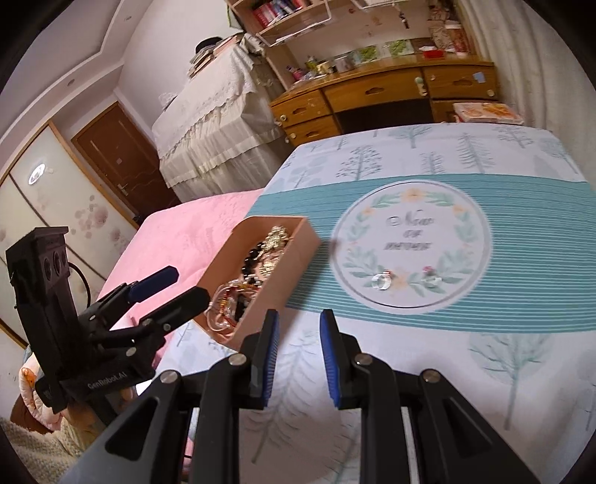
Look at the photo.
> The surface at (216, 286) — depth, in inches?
12.8 inches
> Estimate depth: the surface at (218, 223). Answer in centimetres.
79.9 centimetres
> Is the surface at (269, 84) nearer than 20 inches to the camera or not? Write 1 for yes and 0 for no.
0
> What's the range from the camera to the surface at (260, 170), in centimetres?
141.5 centimetres
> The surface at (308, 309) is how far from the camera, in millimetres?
249 millimetres
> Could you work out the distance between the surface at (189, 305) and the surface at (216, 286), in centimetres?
19.5 centimetres
